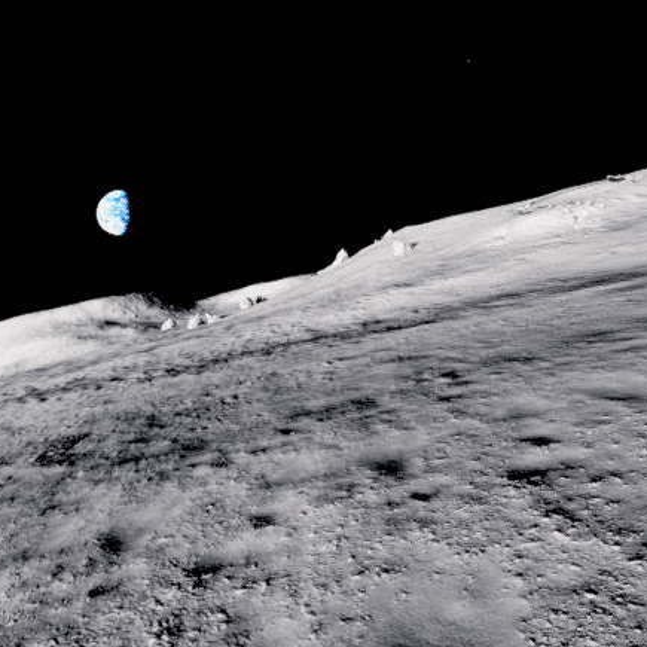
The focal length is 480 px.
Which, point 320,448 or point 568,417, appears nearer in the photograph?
point 568,417

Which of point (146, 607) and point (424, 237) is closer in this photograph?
point (146, 607)

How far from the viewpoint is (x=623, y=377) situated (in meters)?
8.33

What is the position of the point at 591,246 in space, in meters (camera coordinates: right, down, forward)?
(21.19, -6.08, 34.87)

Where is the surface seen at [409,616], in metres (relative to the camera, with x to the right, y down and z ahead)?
(0.78, 2.53, 4.25)

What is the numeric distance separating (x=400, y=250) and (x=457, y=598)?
219 feet

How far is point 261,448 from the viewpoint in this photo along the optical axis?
10356 millimetres

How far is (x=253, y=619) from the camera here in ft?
16.1

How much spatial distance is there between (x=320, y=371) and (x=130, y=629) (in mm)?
12456

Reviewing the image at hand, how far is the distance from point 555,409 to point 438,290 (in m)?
29.0

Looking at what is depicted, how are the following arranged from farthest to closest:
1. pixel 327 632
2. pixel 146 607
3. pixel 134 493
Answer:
pixel 134 493, pixel 146 607, pixel 327 632

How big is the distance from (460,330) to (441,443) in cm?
1115

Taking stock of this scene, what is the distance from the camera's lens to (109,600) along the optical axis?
616cm

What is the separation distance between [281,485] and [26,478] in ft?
29.1

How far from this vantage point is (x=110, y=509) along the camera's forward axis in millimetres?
9288

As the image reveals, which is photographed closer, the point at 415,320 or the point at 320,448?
the point at 320,448

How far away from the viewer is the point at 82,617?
234 inches

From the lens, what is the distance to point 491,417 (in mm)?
8298

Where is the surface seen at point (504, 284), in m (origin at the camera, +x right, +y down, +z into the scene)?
(12.19, -2.58, 30.35)

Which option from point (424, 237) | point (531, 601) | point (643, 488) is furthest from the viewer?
point (424, 237)

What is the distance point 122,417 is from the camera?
19.1 meters

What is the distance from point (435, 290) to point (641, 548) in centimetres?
3326

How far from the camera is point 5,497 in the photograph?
12.2 m
